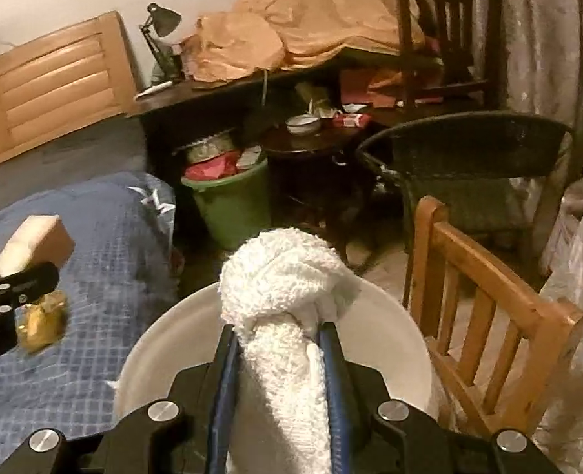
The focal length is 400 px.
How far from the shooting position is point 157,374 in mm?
334

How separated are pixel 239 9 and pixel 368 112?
0.848 metres

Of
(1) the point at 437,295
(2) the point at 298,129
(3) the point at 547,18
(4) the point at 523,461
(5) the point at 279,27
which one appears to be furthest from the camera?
(5) the point at 279,27

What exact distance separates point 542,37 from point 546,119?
0.402 m

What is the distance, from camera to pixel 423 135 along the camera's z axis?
66.2 cm

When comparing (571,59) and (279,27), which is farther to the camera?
(279,27)

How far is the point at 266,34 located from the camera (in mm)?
1380

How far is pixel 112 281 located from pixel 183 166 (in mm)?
979

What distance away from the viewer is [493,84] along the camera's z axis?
1.086m

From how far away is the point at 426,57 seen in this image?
1089 millimetres

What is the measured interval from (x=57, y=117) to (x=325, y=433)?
80.49 inches

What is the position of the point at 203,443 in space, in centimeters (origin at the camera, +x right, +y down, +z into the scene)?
(-1.8, 4.2, 7.2)

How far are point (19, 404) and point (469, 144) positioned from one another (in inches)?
29.94

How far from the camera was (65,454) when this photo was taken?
62mm

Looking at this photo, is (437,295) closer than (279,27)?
Yes

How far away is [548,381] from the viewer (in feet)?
0.908

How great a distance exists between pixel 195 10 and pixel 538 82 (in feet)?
5.329

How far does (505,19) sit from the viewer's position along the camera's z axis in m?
0.867

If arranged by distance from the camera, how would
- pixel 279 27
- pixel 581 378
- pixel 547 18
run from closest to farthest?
1. pixel 581 378
2. pixel 547 18
3. pixel 279 27

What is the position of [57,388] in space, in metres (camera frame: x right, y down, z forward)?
(-0.221, 0.145, 0.310)

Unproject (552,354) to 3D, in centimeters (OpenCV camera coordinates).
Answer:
(21.9, 9.7, 26.8)

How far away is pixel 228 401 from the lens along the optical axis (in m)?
0.090

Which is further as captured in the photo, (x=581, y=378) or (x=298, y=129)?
(x=298, y=129)
